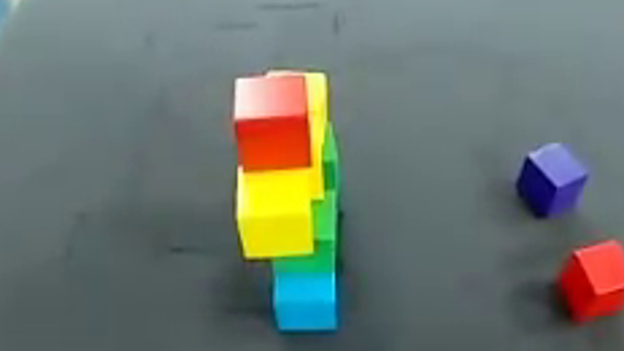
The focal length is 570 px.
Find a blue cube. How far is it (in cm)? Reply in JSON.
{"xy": [301, 292], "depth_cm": 27.2}
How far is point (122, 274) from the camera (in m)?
0.318
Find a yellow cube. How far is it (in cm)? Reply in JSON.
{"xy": [271, 201], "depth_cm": 23.3}
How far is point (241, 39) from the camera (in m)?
0.464
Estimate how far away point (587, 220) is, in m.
0.332
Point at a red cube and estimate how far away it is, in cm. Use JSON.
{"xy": [271, 103], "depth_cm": 22.9}
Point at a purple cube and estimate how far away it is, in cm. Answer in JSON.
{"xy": [555, 179], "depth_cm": 31.3}
